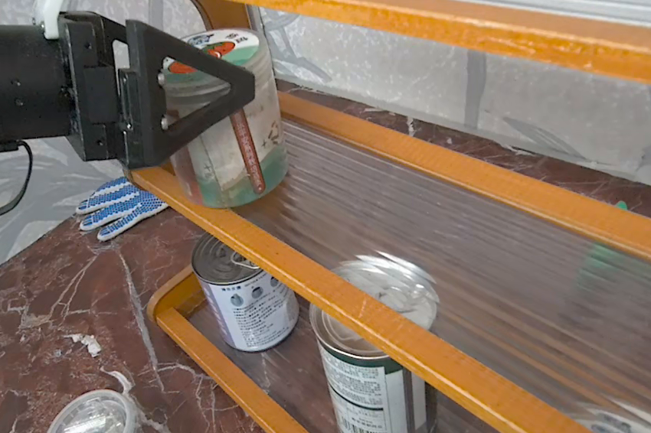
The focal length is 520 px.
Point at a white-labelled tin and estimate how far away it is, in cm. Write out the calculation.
Pixel: (255, 304)
Endpoints: (194, 272), (287, 335)
Apparent span = sqrt((287 - 194)^2 + (335 - 272)^2) = 112 px
Real span ≈ 9.8 cm
Depth = focal length * real span / apparent span = 520 * 9.8 / 112 = 45.5 cm
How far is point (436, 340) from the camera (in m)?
0.254
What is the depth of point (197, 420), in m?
0.442
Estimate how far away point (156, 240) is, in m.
0.618
